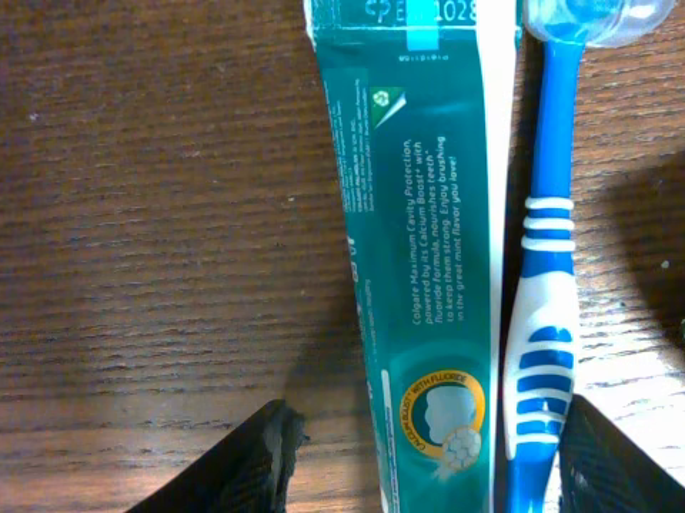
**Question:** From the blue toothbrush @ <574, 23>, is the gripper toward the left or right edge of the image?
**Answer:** left

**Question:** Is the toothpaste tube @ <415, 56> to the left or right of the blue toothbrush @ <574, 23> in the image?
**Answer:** left

